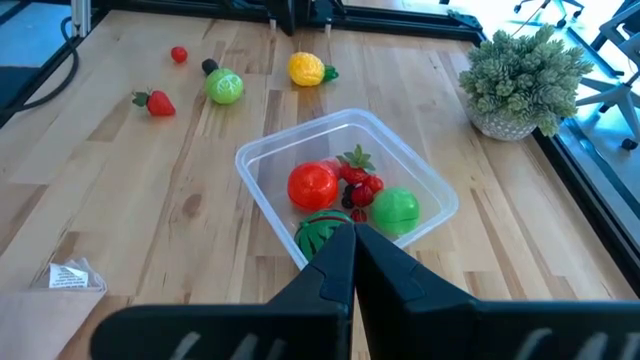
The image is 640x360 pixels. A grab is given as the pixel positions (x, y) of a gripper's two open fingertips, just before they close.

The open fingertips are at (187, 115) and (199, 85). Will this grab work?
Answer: No

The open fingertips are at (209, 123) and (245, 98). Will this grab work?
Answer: No

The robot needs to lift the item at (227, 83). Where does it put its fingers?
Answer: [[197, 90], [251, 97]]

